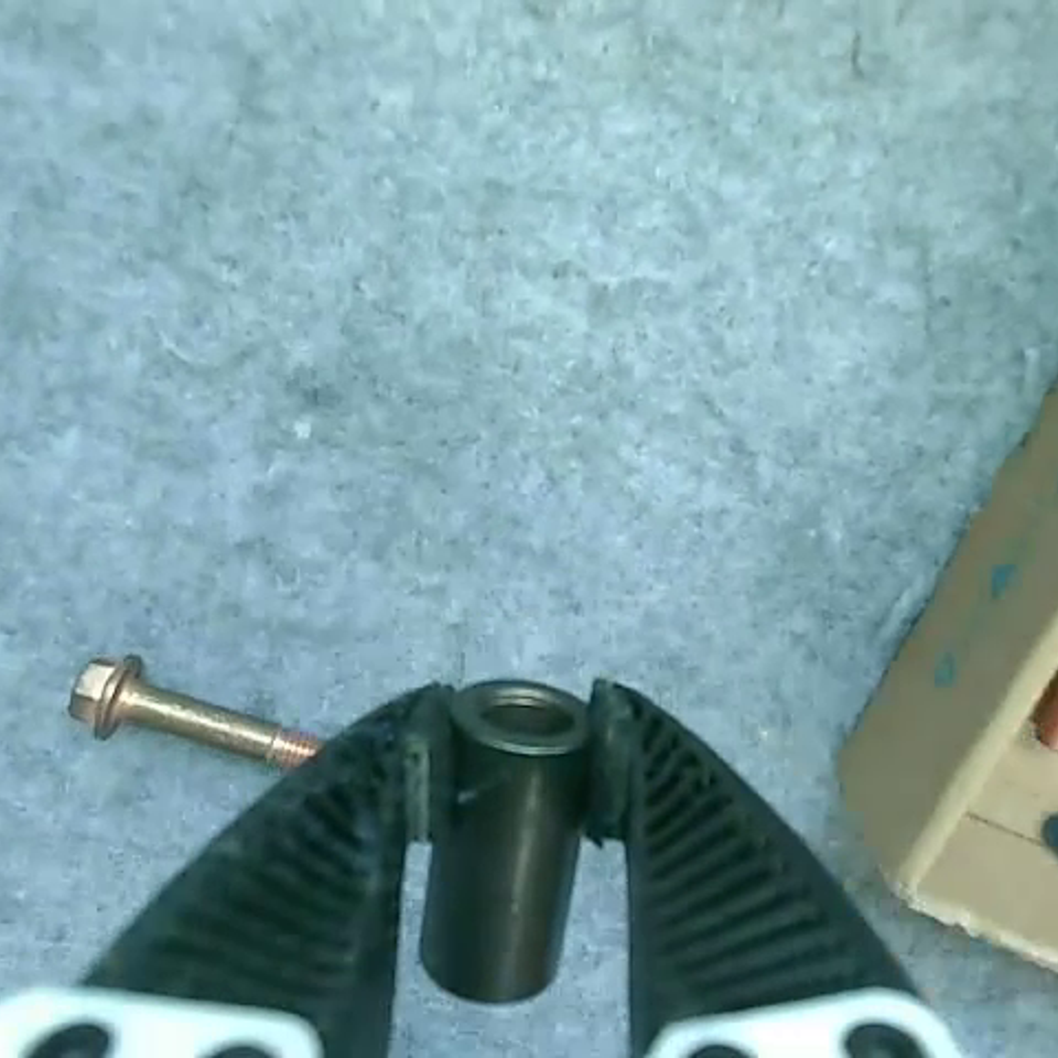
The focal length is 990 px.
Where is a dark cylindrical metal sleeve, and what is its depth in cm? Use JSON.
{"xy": [510, 836], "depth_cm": 11.3}
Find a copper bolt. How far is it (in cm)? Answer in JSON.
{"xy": [113, 695], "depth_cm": 22.5}
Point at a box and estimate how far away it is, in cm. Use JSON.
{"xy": [951, 783], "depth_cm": 18.4}
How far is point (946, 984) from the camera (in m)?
0.253
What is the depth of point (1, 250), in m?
0.211
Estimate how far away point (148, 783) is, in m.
0.245
